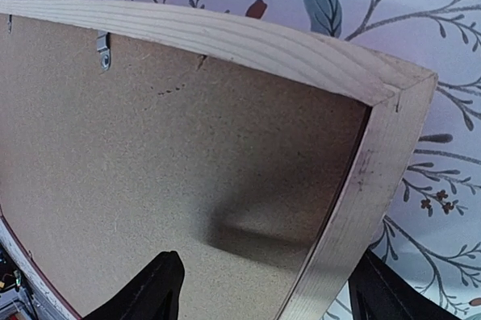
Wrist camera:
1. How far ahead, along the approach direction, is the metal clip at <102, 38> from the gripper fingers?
About 0.060m, forward only.
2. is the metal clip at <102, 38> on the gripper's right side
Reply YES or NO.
NO
